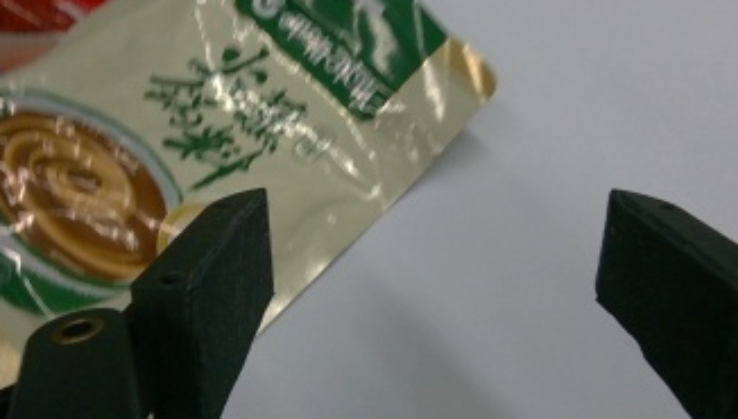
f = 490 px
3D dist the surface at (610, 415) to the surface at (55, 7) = 22.9 centimeters
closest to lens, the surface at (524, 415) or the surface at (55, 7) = the surface at (524, 415)
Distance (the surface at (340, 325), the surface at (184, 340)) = 8.8 centimeters
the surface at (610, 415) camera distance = 14.8 centimeters
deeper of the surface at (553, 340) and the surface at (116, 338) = the surface at (553, 340)
